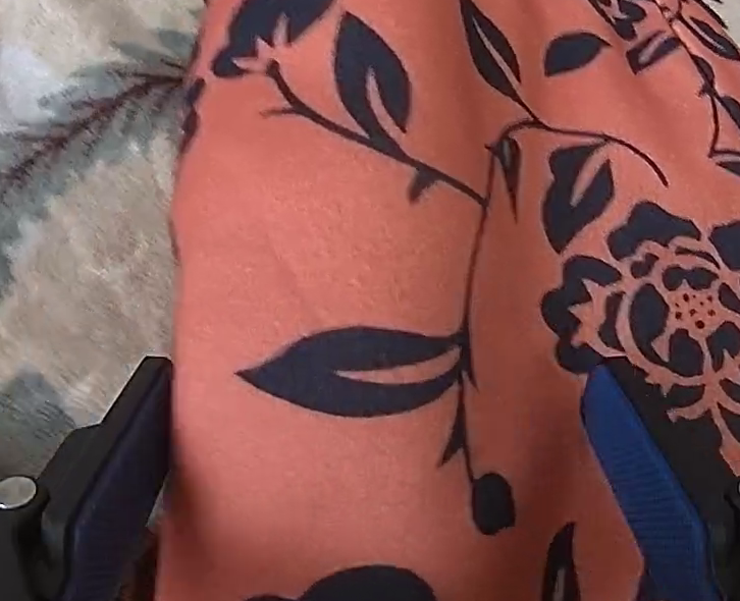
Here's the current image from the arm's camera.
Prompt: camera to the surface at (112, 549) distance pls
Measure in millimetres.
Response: 81

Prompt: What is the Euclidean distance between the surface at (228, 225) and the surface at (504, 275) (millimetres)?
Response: 53

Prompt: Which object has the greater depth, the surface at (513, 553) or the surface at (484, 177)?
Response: surface at (484, 177)

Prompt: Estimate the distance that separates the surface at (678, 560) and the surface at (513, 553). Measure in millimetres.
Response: 32

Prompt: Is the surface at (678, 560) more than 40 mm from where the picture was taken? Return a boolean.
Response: True

